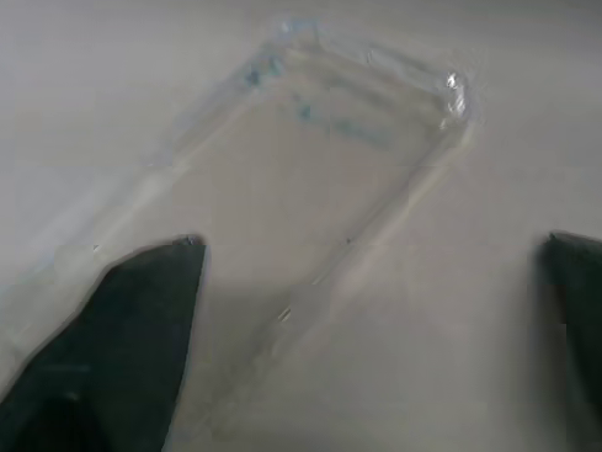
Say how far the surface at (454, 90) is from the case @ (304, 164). 0.043 m
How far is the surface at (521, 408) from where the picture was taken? 0.083 m
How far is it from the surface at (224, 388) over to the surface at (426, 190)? 0.060 m
